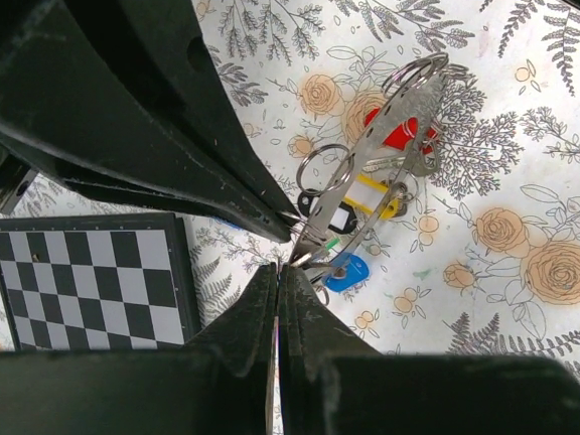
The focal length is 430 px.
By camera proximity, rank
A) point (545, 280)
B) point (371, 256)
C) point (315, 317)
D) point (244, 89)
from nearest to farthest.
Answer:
point (315, 317)
point (545, 280)
point (371, 256)
point (244, 89)

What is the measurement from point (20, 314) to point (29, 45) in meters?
0.56

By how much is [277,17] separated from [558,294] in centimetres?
25.6

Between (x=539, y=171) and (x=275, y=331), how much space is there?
21.8 cm

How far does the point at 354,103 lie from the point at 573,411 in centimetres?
27.6

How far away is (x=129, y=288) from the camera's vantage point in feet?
1.35

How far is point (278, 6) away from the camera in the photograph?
0.30 m

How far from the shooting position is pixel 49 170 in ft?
0.39

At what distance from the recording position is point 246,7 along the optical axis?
0.32 m

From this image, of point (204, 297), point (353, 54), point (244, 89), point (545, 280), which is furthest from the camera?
point (204, 297)

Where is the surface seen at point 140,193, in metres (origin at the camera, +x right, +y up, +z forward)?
(-0.053, 0.008, 0.155)

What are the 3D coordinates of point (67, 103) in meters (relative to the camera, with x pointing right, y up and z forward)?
(-0.040, 0.021, 0.078)

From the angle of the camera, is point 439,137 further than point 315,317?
Yes

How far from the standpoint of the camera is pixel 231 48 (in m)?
0.33

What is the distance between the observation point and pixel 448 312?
0.29 meters

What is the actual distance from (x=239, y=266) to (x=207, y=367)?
33.5cm

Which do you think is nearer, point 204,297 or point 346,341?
point 346,341

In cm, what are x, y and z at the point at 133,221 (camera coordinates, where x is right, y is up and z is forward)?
(-14.1, -0.3, 39.0)

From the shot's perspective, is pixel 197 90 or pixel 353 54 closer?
pixel 197 90

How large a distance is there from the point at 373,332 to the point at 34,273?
0.39m

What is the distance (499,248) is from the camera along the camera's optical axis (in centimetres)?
26.5

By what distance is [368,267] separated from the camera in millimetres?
310

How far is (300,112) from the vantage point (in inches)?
12.25
